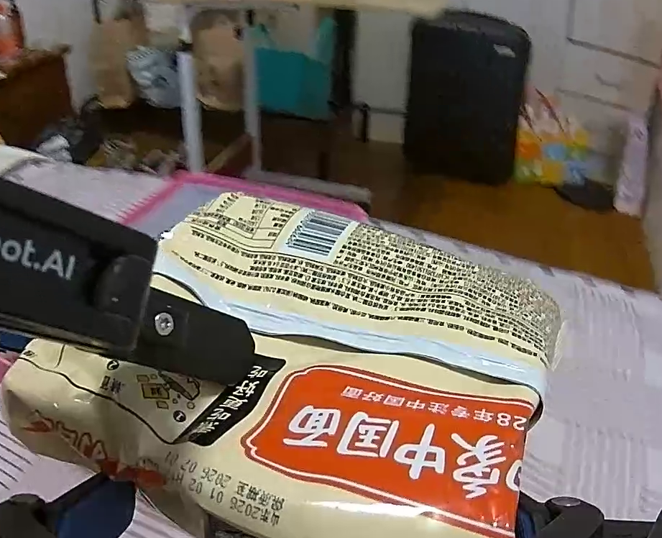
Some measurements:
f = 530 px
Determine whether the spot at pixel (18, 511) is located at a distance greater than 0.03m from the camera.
yes
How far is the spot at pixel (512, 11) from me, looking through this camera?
roughly 1.5m
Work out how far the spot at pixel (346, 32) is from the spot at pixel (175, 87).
roughly 0.6m
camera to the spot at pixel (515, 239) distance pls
roughly 1.5m
